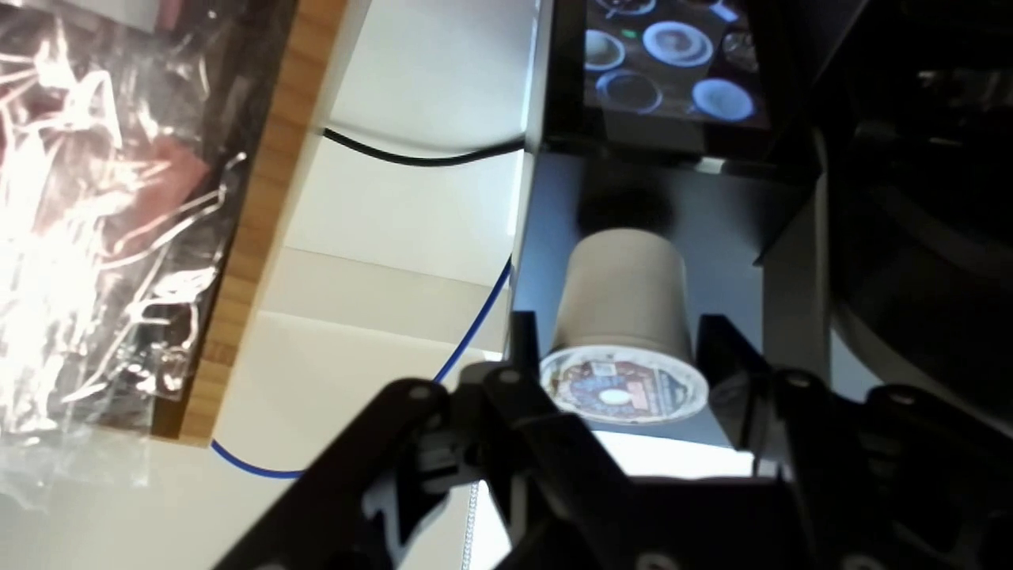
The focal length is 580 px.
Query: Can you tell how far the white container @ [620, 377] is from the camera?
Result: about 15.6 cm
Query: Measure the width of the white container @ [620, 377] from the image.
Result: about 3.7 cm
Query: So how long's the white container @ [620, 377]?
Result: about 5.7 cm
